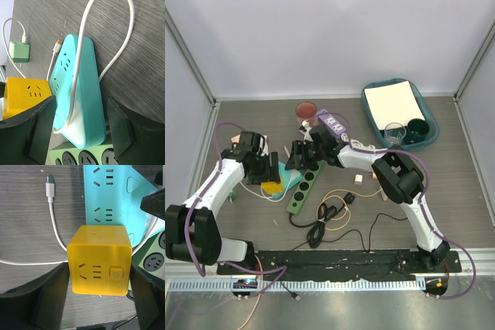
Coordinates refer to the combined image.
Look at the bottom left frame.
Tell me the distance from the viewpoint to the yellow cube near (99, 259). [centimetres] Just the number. 12.2
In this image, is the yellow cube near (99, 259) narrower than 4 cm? No.
